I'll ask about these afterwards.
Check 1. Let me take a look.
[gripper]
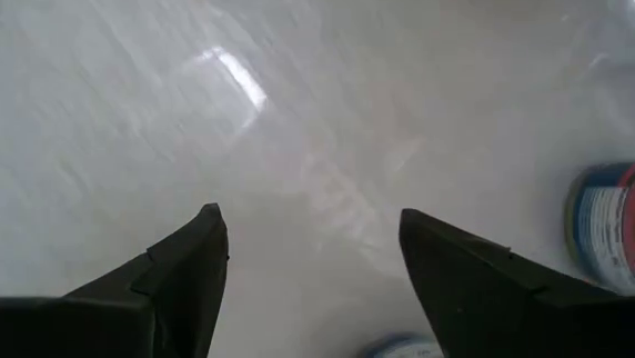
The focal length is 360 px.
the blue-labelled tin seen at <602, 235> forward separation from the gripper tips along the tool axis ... 7.1 cm
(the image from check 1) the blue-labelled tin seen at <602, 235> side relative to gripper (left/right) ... right
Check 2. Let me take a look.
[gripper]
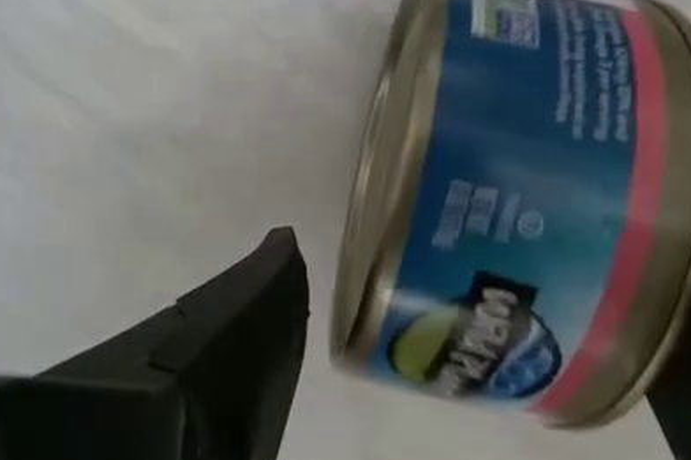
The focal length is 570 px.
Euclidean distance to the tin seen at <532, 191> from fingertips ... 3.9 cm
